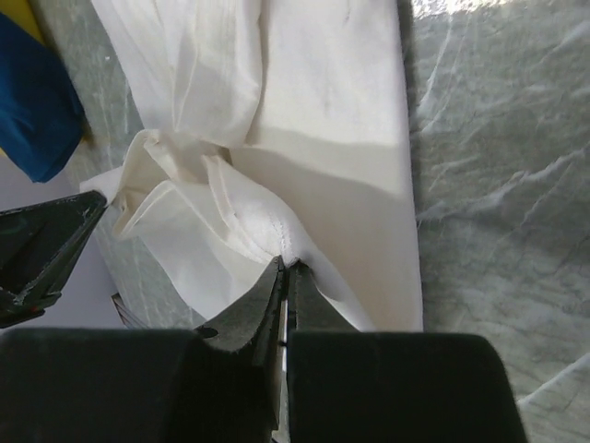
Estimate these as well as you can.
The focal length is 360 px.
Distance from the surface at <135, 189> to the surface at <356, 283>?
A. 3.5 centimetres
B. 15.9 centimetres
C. 7.5 centimetres
B
Give me the depth of the surface at <135, 189>.
A. 24.3 centimetres
B. 15.0 centimetres
A
The surface at <568, 298> or the surface at <372, 302>, which one's closer?
A. the surface at <372, 302>
B. the surface at <568, 298>
B
How distant is the surface at <372, 302> from the surface at <356, 68>?
A. 11.6 centimetres
B. 54.9 centimetres
C. 25.2 centimetres
A
For this image, is the camera closer to the surface at <386, 65> or not, when compared with the surface at <316, 70>?
A. Yes
B. No
A
From the camera's viewpoint, is the surface at <356, 283> closer in than the surface at <356, 68>?
A. Yes
B. No
B
Calculate the distance from the surface at <316, 70> to the surface at <386, 65>.
A. 1.6 centimetres
B. 3.5 centimetres
B
